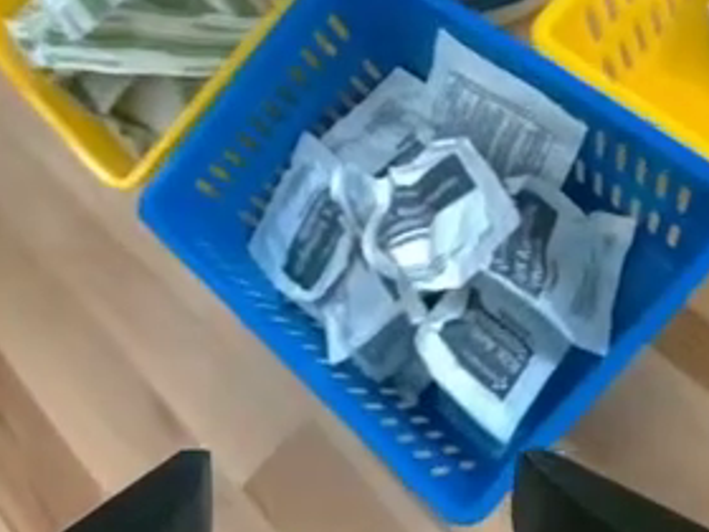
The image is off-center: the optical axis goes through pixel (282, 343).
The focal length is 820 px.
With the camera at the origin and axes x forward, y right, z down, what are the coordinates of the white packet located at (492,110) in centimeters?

25.0, 6.0, -7.0

